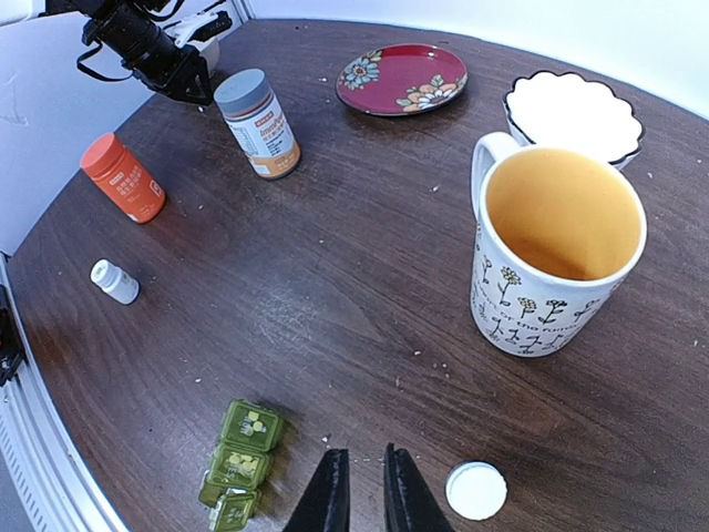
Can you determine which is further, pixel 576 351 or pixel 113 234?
pixel 113 234

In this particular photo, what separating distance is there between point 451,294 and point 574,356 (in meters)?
0.105

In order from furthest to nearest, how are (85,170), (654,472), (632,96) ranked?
1. (632,96)
2. (85,170)
3. (654,472)

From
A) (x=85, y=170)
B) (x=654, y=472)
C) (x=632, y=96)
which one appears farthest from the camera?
(x=632, y=96)

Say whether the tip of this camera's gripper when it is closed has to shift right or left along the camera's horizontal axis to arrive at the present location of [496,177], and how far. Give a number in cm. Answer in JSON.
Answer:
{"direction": "right", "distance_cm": 6.9}

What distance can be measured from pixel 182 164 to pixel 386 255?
311mm

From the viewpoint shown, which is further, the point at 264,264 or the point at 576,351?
the point at 264,264

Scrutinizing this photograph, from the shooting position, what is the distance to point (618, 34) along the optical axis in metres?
0.340

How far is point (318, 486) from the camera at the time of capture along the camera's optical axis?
73 mm

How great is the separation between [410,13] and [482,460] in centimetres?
60.9

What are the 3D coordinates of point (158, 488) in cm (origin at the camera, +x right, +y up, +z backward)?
(-16.7, -18.7, -24.3)

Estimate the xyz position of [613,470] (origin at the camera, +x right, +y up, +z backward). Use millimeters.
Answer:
(172, -140, -187)

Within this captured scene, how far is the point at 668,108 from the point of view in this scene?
33.1 centimetres

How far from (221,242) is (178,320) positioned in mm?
88

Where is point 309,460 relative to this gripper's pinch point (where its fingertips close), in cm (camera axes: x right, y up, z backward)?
(-3.7, -8.4, -14.7)

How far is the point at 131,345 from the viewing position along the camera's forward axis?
12.55 inches

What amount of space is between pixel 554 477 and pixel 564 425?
0.120ft

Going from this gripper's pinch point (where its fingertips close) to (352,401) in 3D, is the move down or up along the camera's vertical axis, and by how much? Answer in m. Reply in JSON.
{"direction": "down", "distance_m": 0.044}

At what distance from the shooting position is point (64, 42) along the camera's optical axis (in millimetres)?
441

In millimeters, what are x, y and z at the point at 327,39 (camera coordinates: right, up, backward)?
(-53, 363, -536)

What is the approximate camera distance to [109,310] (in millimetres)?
347

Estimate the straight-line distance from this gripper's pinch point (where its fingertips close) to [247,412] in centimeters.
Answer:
15.1

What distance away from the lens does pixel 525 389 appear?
0.762ft

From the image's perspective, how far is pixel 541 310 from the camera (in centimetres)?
17.1

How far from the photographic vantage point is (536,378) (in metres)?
0.234

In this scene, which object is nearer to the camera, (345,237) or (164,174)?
(345,237)

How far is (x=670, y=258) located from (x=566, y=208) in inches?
5.94
